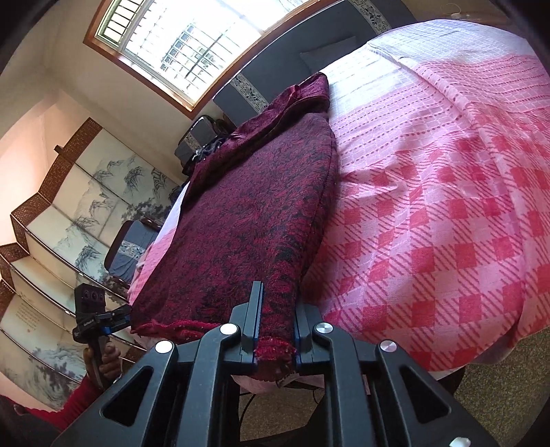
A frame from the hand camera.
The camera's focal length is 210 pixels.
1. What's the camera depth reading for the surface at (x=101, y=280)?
1.345 m.
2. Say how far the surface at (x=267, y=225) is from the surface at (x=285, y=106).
0.281 m.
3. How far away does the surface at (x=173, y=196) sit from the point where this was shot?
2.109 m.
